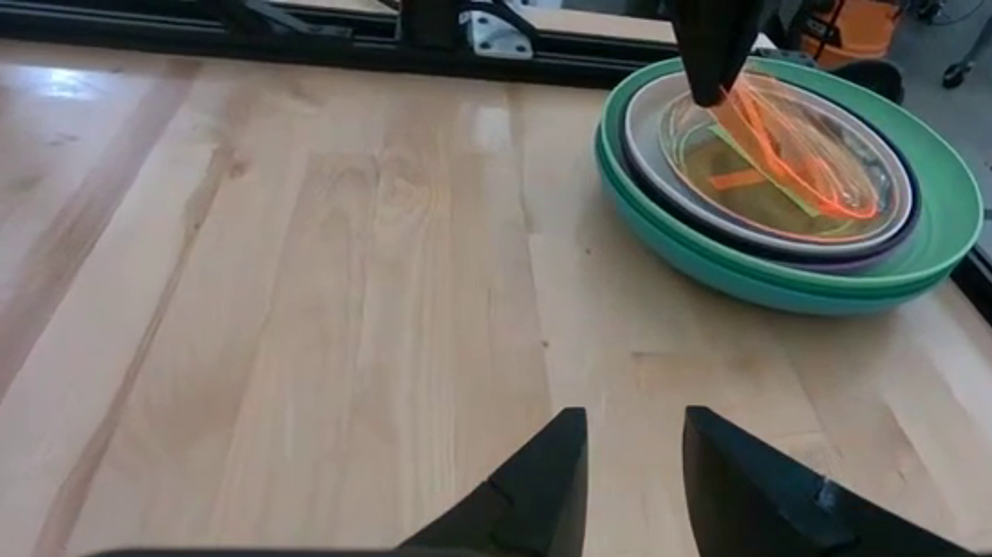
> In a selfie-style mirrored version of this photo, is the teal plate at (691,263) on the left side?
yes
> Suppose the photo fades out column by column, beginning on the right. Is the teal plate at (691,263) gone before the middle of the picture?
yes
